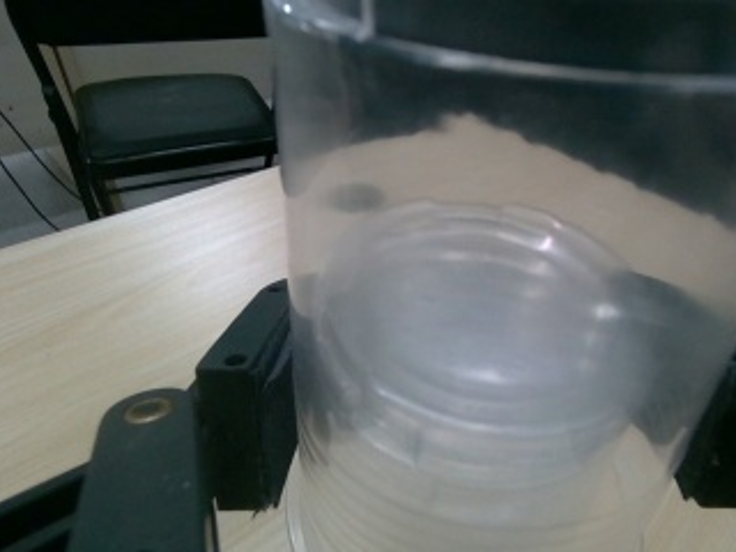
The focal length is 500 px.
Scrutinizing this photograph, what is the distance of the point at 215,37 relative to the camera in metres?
0.923

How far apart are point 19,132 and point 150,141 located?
1.481ft

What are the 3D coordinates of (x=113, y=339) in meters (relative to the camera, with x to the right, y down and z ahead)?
(-0.148, 0.037, 0.307)

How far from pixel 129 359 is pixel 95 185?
32.36 inches

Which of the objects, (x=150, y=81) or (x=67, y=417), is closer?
(x=67, y=417)

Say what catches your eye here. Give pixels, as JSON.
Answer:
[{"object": "clear cup", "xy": [525, 286]}]

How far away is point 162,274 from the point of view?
1.154 ft

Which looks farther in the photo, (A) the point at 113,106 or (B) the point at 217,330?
(A) the point at 113,106

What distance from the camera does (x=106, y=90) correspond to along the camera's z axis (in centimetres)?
115.3

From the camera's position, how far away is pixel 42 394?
10.91 inches

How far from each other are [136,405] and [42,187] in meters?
1.464

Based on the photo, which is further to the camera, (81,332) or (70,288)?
(70,288)

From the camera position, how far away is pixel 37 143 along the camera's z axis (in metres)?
1.259

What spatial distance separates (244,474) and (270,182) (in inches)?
15.67

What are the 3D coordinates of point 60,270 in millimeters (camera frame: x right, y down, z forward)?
(-204, -4, 353)

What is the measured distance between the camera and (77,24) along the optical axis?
823 millimetres

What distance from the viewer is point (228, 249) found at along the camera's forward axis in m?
0.376

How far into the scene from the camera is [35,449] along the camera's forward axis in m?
0.254
